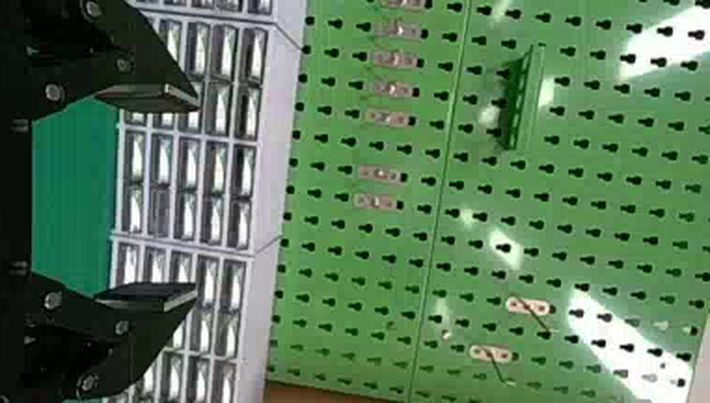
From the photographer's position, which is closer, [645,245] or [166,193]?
[166,193]

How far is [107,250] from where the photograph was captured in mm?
622

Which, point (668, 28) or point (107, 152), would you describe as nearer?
point (107, 152)

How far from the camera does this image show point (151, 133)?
0.593 metres

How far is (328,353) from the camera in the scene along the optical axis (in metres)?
0.775

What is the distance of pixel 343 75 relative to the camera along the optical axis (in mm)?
708

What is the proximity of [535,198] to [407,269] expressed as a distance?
26.0 cm

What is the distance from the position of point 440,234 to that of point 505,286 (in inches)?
6.00

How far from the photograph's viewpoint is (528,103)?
0.602 metres

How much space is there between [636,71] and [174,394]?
910mm

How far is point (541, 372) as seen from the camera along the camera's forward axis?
0.731 metres

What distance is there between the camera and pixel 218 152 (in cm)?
58.5

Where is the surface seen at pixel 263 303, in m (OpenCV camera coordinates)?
(-0.157, 0.176, 0.703)

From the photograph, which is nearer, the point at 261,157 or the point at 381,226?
the point at 261,157

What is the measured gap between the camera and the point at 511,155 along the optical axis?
0.691 meters

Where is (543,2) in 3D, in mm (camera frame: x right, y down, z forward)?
(316, -333, 656)

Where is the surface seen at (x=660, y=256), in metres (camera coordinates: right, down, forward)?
(0.535, 0.096, 0.679)

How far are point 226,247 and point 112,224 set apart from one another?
0.604ft

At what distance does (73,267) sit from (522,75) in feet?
2.381

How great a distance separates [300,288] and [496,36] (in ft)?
1.862

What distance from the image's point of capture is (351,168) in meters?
0.751
